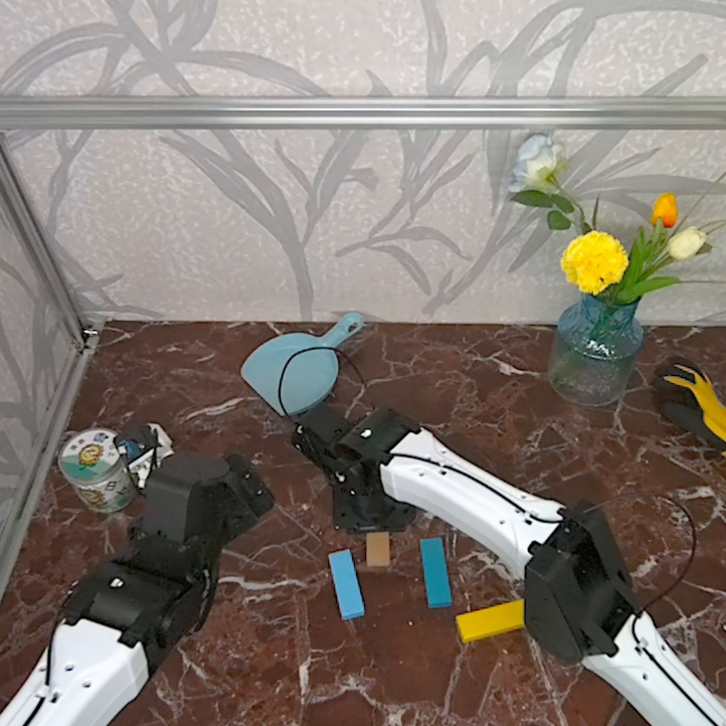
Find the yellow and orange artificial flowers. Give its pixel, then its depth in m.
(597, 259), 0.890 m
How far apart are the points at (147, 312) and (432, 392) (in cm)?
50.8
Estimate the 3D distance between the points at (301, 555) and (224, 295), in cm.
48.3
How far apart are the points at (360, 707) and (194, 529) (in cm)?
36.9
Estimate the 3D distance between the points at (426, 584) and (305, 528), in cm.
18.3
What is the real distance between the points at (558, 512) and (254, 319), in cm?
75.1
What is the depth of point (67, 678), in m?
0.50
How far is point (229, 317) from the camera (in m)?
1.27
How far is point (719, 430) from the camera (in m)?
1.05
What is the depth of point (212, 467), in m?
0.62
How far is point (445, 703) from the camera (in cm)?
85.1
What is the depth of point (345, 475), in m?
0.75
